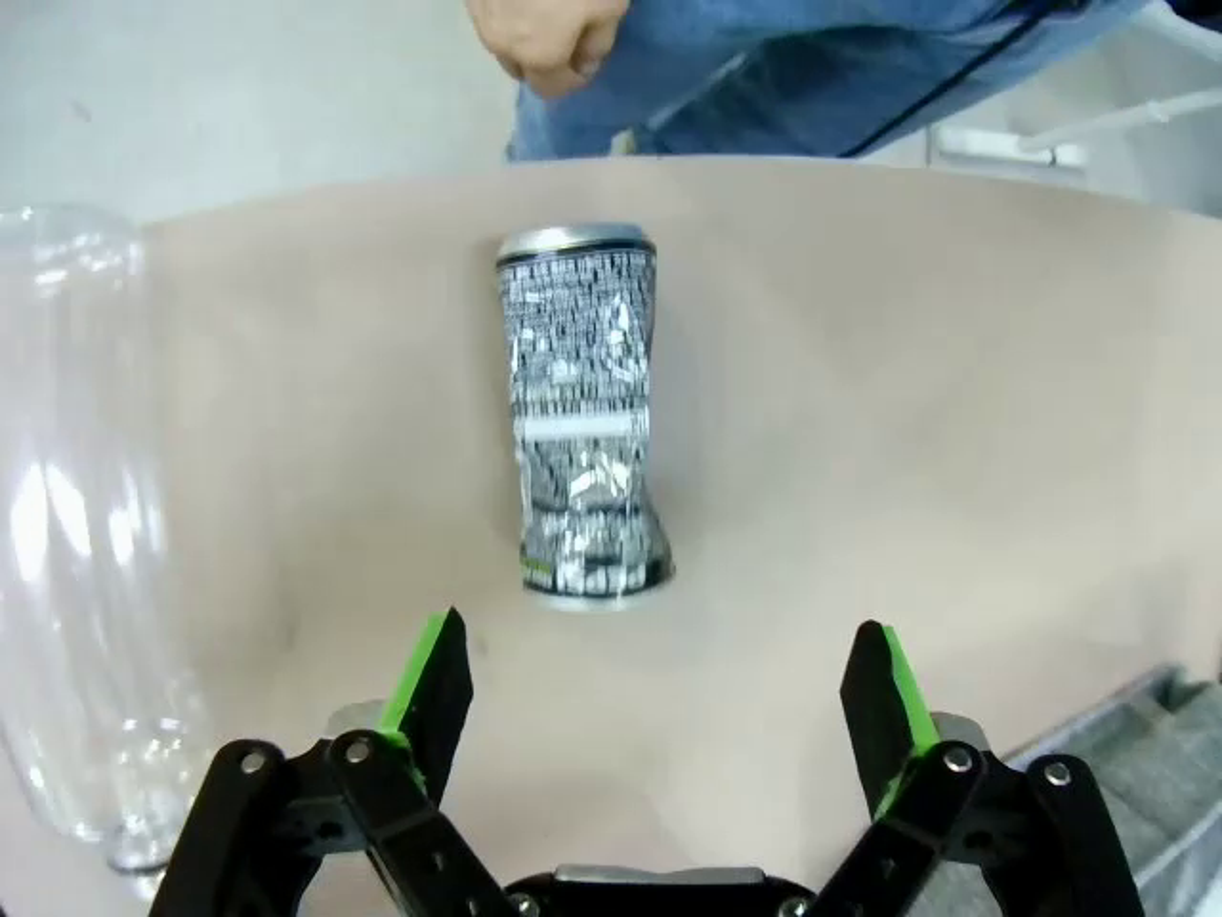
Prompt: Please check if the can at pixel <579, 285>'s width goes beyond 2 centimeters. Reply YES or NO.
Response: YES

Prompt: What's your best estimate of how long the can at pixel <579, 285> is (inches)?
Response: roughly 4.4 inches

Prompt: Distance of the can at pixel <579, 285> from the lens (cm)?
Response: roughly 19.4 centimeters

